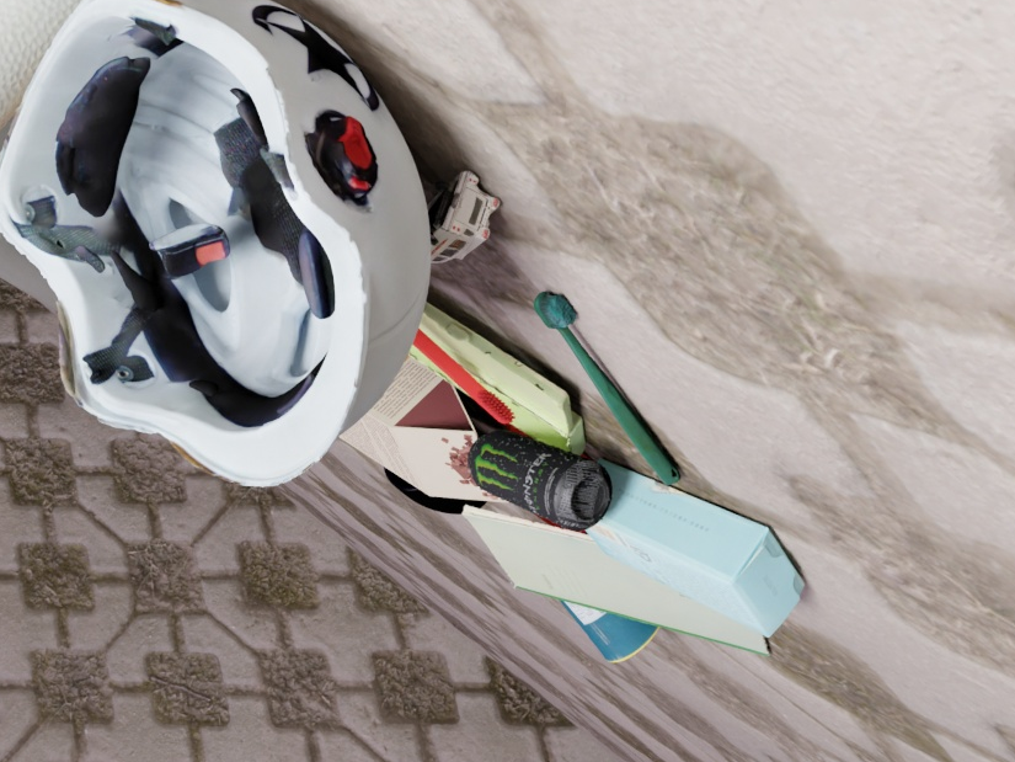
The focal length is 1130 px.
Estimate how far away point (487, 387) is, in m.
0.849
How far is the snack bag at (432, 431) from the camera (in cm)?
100.6
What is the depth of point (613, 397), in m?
0.724
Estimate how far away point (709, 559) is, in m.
0.807
